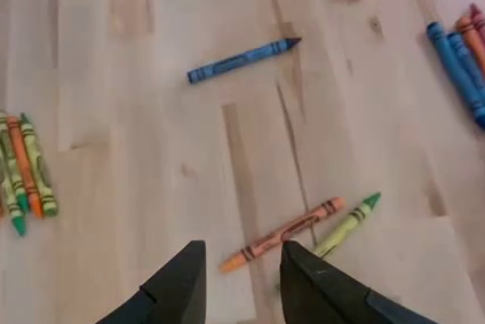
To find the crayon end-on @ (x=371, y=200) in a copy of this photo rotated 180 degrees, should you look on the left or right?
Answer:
Left
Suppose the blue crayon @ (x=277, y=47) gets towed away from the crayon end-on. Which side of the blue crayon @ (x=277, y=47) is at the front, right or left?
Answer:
Left
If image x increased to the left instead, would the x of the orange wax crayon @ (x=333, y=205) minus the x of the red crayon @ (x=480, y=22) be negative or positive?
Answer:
Positive
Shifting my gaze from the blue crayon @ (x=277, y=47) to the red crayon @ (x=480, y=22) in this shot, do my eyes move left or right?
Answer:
Right
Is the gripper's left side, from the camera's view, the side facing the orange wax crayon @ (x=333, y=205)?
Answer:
No
